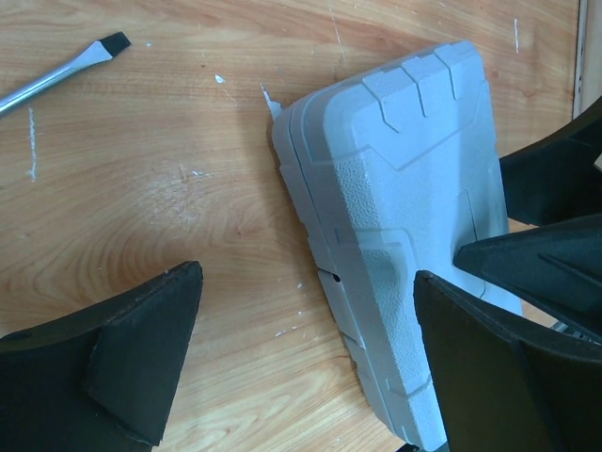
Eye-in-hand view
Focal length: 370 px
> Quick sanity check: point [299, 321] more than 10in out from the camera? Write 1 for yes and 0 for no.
0
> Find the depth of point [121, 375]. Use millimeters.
89mm
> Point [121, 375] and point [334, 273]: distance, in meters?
0.103m
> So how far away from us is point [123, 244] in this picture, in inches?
5.3in
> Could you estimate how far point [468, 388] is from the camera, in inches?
3.8in
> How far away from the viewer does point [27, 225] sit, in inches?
4.6in
